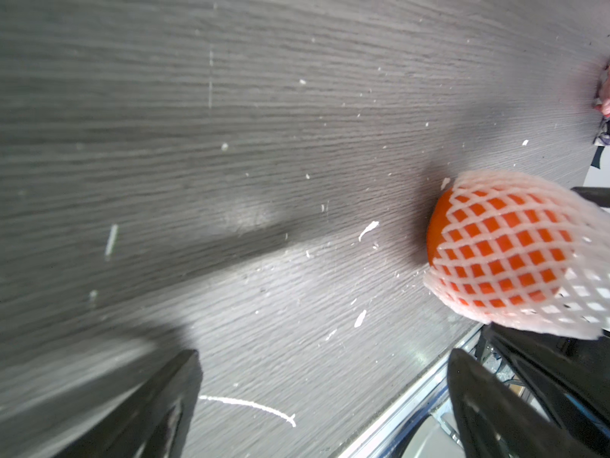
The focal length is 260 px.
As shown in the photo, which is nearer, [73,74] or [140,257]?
[73,74]

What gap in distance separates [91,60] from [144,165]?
0.024 meters

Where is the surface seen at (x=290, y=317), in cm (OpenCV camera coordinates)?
(-0.7, 4.1, 12.9)

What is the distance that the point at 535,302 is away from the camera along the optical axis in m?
0.119

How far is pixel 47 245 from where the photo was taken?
0.069 m

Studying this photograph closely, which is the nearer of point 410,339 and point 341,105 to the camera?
point 341,105

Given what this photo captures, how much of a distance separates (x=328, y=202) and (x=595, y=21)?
0.354 metres

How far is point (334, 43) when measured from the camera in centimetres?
9.3

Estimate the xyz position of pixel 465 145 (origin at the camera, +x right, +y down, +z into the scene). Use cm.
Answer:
(10.9, -5.3, 16.7)

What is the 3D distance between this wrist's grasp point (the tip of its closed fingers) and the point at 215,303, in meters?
0.045

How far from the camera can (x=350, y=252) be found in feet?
0.455

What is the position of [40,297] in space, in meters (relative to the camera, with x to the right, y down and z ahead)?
(-0.070, 0.017, 0.072)

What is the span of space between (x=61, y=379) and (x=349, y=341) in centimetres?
13.4

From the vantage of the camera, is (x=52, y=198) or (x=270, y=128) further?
(x=270, y=128)

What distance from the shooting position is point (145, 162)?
0.245ft

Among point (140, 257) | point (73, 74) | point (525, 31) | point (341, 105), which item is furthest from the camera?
point (525, 31)

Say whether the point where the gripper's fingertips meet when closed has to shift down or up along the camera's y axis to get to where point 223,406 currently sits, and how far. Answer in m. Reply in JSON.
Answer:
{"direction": "down", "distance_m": 0.029}

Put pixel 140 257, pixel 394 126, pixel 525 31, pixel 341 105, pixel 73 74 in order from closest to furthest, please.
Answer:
pixel 73 74, pixel 140 257, pixel 341 105, pixel 394 126, pixel 525 31

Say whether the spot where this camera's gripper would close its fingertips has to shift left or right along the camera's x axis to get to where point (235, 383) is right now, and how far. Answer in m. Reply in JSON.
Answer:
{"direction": "left", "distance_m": 0.037}

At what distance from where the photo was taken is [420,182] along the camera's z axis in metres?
0.153

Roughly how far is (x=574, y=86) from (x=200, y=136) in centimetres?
39.2

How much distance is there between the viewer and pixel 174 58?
0.229 feet

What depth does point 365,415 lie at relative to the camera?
218 mm

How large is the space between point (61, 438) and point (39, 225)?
6.7cm

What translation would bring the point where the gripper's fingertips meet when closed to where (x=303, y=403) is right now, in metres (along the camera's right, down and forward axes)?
(-0.005, 0.052, 0.063)

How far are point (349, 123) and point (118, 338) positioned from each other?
11.2 cm

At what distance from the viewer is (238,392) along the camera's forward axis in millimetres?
126
